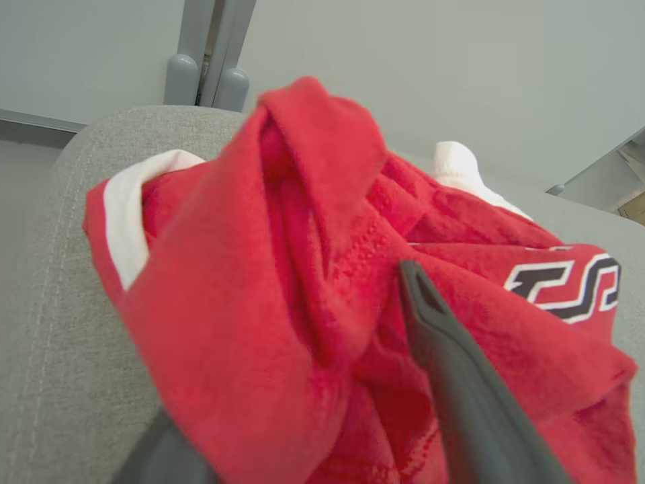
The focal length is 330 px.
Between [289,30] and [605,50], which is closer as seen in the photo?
[289,30]

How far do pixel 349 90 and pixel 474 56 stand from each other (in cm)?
21.9

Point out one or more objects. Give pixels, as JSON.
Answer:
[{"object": "clothing", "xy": [275, 282]}]

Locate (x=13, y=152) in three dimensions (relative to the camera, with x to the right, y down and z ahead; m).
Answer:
(-0.526, -0.153, 0.557)

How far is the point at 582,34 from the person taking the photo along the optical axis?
1.807ft

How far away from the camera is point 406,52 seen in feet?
1.79

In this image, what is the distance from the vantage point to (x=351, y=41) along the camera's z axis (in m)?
0.52

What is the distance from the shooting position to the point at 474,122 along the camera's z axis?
26.49 inches

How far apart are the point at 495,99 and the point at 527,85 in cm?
5.9

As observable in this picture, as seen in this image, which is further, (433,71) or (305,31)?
(433,71)

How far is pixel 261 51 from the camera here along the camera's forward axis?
50.2 centimetres

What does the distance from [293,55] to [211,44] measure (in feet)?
0.39

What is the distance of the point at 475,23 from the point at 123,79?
54.0cm

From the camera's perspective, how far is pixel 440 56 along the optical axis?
559 mm

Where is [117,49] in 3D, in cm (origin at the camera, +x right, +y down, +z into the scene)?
(-27.8, -26.1, 45.8)

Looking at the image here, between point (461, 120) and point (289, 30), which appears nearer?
point (289, 30)

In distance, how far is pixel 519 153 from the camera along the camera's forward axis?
29.72 inches

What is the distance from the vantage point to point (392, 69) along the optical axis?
0.56m
